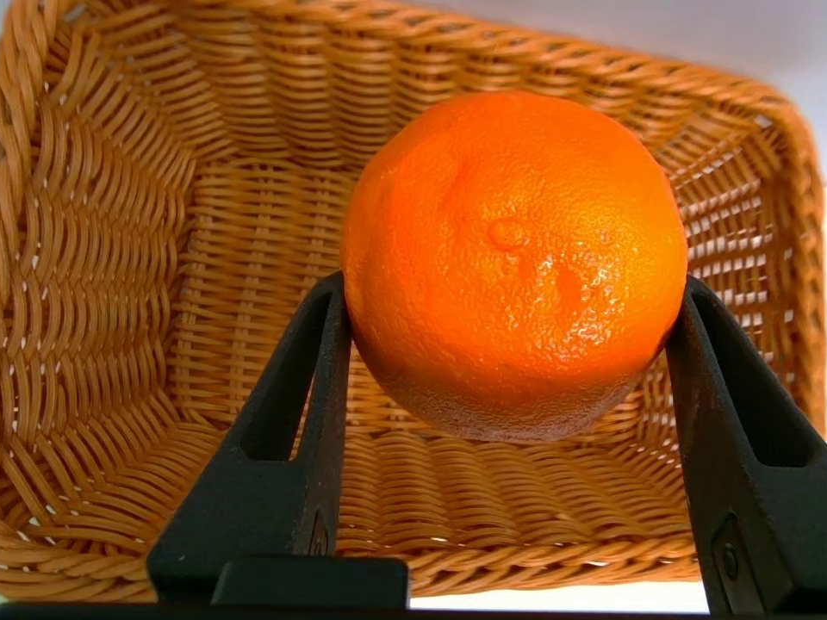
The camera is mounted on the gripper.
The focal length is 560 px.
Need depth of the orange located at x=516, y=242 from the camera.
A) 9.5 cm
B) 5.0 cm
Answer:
A) 9.5 cm
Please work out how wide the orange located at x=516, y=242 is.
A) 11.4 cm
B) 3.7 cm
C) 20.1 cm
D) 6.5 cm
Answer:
D) 6.5 cm
